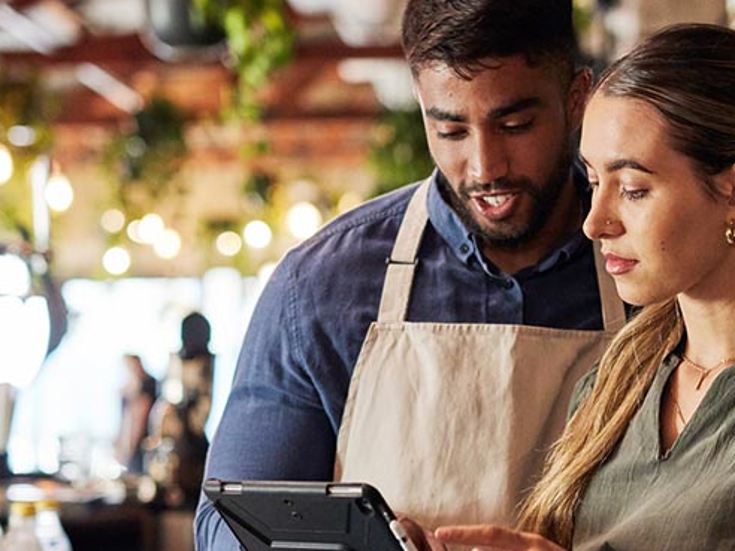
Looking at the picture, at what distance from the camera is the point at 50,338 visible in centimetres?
453

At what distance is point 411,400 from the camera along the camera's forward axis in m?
2.11

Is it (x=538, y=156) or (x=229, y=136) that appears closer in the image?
(x=538, y=156)

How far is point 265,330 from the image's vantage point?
7.25ft

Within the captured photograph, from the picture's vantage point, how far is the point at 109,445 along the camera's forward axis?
36.4 ft

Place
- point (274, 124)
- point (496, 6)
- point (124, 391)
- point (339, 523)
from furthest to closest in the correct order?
1. point (274, 124)
2. point (124, 391)
3. point (496, 6)
4. point (339, 523)

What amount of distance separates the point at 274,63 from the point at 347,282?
16.2 feet

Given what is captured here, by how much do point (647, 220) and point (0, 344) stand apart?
311cm

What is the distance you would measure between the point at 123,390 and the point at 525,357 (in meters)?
9.63

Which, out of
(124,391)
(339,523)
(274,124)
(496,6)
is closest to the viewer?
(339,523)

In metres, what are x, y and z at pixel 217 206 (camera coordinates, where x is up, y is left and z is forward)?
(0.71, 1.55, 17.47)

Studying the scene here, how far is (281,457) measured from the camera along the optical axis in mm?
2148

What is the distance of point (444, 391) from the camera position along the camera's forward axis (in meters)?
2.12

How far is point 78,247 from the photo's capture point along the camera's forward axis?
1741 centimetres

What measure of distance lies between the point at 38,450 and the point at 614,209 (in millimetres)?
9109

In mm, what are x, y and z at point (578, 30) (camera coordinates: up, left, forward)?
(957, -825, 6676)

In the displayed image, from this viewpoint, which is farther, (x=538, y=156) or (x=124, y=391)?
(x=124, y=391)

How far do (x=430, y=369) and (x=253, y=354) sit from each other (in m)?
0.25

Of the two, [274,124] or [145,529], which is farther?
[274,124]

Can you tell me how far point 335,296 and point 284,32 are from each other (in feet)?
16.2

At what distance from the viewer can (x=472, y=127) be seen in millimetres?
2012

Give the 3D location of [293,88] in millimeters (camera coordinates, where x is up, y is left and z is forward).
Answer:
(1659, 658, 15074)

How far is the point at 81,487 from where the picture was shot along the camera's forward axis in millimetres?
5287
